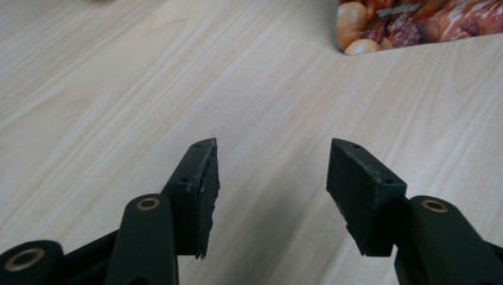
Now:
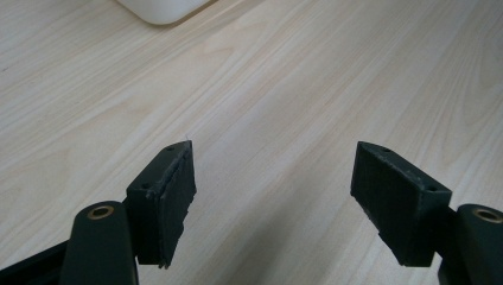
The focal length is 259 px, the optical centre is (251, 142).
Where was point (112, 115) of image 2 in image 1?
[47, 110]
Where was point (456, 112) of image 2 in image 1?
[448, 77]
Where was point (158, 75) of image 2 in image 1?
[100, 58]
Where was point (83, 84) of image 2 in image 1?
[13, 75]
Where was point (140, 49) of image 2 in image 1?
[79, 28]
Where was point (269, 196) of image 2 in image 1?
[227, 192]
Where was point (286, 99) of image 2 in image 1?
[248, 75]
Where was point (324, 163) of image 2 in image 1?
[291, 149]
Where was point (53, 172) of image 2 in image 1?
out of view
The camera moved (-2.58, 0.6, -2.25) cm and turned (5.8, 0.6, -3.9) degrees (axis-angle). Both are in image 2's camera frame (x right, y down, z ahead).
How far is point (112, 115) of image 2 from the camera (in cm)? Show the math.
In image 1: (47, 110)
Lens distortion: small
Corrected for the turn = (47, 110) rotated by (-5.8, -0.6, 3.9) degrees = (46, 122)
Parallax in x = 46 - 112 = -66 px
Pixels from centre = 46 - 251 = -205 px
Depth = (focal length * move right - pixels from centre * move ahead) / parallax = (259 * (-2.58) - (-205) * (-2.25)) / (-66) = (-668.22 - 461.25) / (-66) = -1129.47 / (-66) = 17.1 cm
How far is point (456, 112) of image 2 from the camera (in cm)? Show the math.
In image 1: (448, 77)
Lens distortion: small
Corrected for the turn = (448, 77) rotated by (-5.8, -0.6, 3.9) degrees = (443, 118)
Parallax in x = 443 - 456 = -13 px
Pixels from centre = 443 - 251 = 192 px
Depth = (focal length * move right - pixels from centre * move ahead) / parallax = (259 * (-2.58) - 192 * (-2.25)) / (-13) = (-668.22 - (-432)) / (-13) = -236.22 / (-13) = 18.2 cm
